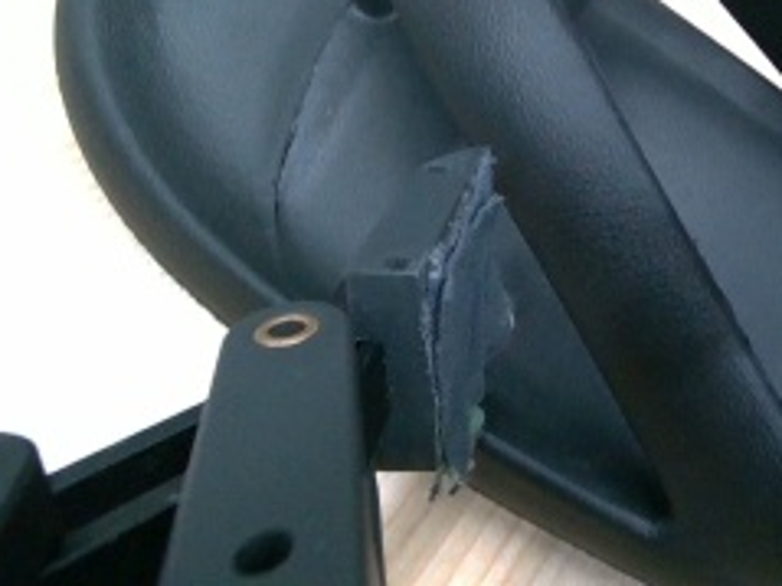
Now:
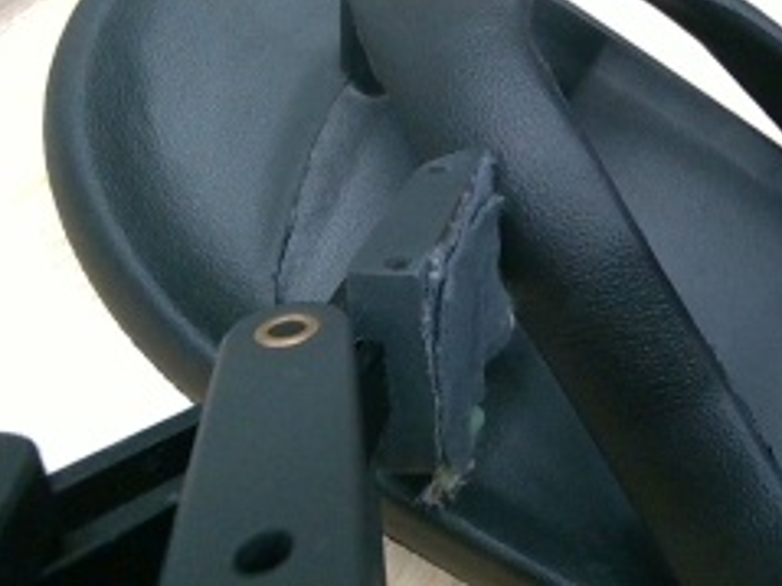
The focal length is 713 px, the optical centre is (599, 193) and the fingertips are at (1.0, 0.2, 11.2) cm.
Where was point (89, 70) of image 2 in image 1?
out of view
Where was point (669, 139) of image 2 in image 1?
[659, 68]
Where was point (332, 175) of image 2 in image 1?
[333, 89]
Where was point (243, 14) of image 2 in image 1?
out of view
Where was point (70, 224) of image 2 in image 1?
[78, 122]
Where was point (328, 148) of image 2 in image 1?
[331, 64]
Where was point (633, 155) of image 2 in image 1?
[627, 83]
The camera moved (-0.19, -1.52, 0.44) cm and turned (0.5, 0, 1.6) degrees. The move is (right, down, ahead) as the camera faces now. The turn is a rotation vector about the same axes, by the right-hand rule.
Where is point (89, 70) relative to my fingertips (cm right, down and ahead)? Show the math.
In image 1: out of view, so can't triangulate
Estimated depth ≈ 13.5 cm
Right of the camera ≈ -9.8 cm
Down from the camera ≈ -2.4 cm
From the fingertips = (right, down, depth) - fingertips = (-9.8, -2.4, 13.5) - (1.0, 0.2, 11.2) = (-10.8, -2.6, 2.3) cm
If I closed now, would that point be between the fingertips? no
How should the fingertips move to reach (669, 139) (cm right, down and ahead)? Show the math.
In image 1: (659, 68)
Lens distortion: small
With the camera's turn undone = (659, 68) rotated by (-0.5, 0, -1.6) degrees = (655, 73)
Parallax in y = 73 - 139 = -66 px
Pixels from centre = 73 - 193 = -120 px
Depth = (focal length · move down - pixels from centre · move ahead) / parallax = (713 · (-1.52) - (-120) · 0.44) / (-66) = (-1083.76 - (-52.8)) / (-66) = -1030.96 / (-66) = 15.6 cm
Right of the camera = (x - centre x) · depth / focal length = (669 - 599) · 15.6 / 713 = 1.5 cm
Down from the camera = (y - centre y) · depth / focal length = (139 - 193) · 15.6 / 713 = -1.2 cm
From the fingertips = (right, down, depth) - fingertips = (1.5, -1.2, 15.6) - (1.0, 0.2, 11.2) = (0.5, -1.4, 4.4) cm
If I closed now, would that point be between the fingertips? no
